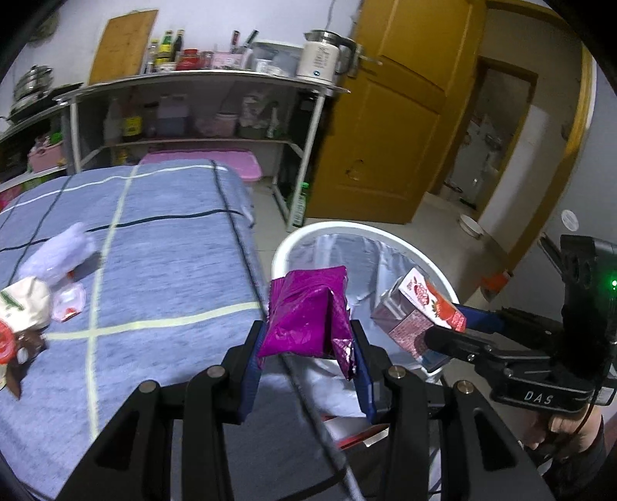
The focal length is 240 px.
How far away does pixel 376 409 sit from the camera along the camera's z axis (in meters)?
0.062

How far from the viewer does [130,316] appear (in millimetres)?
158

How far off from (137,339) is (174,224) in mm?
155

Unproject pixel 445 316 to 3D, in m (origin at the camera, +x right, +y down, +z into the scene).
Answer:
(0.111, 0.041, 0.162)

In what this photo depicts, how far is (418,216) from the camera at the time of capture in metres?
1.807

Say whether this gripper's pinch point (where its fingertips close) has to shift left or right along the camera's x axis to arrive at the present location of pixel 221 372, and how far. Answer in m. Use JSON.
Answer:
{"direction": "left", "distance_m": 0.029}

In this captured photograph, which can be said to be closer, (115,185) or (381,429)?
(115,185)

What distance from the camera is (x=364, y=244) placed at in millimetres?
360

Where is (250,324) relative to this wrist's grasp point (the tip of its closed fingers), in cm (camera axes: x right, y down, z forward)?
(-4.4, 1.4, 5.5)

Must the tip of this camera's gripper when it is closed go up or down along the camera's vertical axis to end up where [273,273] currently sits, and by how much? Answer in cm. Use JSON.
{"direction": "up", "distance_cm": 2.6}

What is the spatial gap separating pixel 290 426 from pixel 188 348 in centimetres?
9.4

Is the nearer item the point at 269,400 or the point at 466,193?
the point at 269,400

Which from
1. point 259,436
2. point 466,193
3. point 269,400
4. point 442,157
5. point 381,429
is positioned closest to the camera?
point 259,436

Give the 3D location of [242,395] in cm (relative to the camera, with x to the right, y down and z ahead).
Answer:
(-2.1, 4.4, 6.9)

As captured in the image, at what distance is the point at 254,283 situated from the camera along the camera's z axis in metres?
0.221

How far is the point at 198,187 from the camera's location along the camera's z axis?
0.327 m

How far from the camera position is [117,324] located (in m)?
0.148

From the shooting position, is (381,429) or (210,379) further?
(381,429)

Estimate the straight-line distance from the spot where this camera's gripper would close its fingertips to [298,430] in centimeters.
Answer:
7.7

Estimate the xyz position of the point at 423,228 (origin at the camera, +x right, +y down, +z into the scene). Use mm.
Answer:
(915, -282, 1658)

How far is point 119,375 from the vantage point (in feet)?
0.394

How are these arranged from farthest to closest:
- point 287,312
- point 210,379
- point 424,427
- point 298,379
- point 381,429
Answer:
point 381,429
point 298,379
point 287,312
point 210,379
point 424,427

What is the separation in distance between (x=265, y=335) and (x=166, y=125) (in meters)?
1.194

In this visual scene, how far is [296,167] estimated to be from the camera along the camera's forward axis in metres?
1.126

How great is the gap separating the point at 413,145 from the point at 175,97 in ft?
4.228

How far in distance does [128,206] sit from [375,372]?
1.147ft

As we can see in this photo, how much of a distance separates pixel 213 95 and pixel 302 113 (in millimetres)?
485
